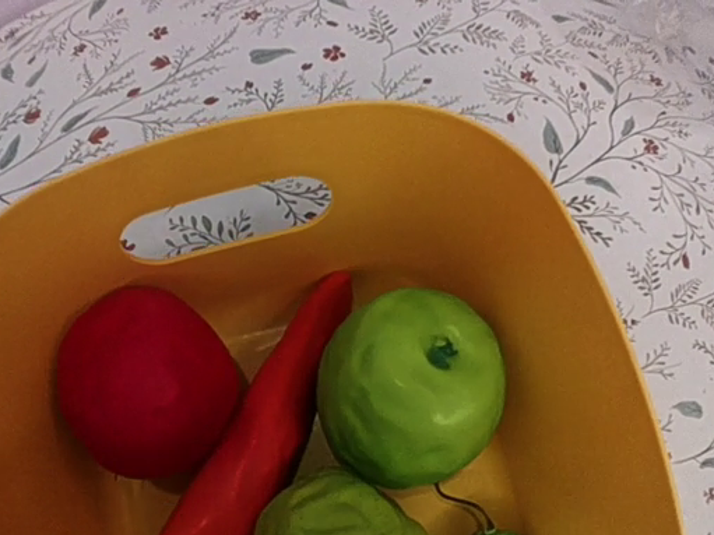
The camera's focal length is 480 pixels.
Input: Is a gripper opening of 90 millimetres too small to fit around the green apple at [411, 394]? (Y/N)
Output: N
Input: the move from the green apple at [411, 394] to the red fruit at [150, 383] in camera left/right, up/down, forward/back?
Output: 88 millimetres left / 3 millimetres up / 0 millimetres back
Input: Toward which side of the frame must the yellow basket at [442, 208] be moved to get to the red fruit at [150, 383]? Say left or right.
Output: Left
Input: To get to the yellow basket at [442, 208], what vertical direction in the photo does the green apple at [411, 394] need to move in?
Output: Up
